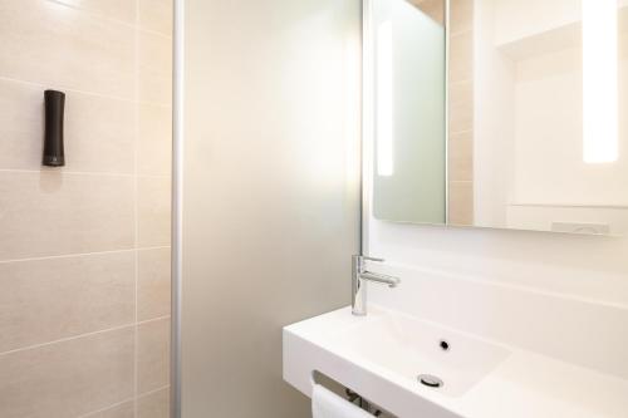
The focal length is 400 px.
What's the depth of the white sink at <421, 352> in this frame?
About 109.1 cm from the camera.
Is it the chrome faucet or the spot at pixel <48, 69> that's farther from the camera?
It's the chrome faucet.
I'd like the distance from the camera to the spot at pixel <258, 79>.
About 103.7 cm from the camera.
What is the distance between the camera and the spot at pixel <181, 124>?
91.4 cm from the camera.
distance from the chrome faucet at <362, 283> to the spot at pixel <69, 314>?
About 76.5 cm, straight-line.
